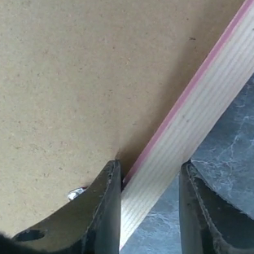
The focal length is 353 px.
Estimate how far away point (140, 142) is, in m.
0.150
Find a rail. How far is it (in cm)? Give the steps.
Location: (251, 38)
Opposite edges: (203, 63), (239, 90)
Size in pixels = √((239 − 203)² + (90 − 63)²) = 45 px
Physical size ≈ 1.7 cm
Depth = focal length × physical size / size in pixels = 353 × 1.7 / 45 = 13.3 cm
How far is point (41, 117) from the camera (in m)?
0.147
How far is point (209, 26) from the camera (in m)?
0.129
